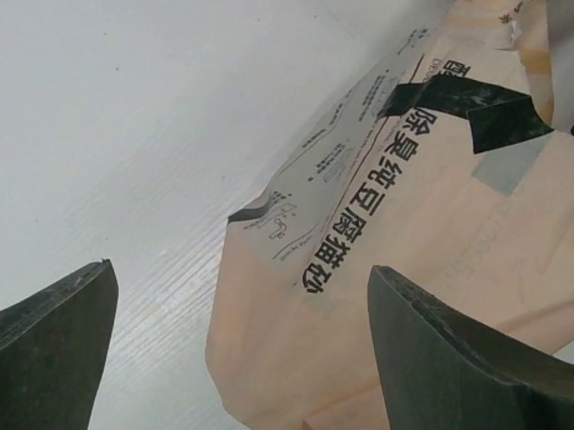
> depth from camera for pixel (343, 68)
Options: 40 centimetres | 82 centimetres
40 centimetres
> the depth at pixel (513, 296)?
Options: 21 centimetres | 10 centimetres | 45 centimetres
21 centimetres
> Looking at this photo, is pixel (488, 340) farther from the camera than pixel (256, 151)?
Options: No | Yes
No
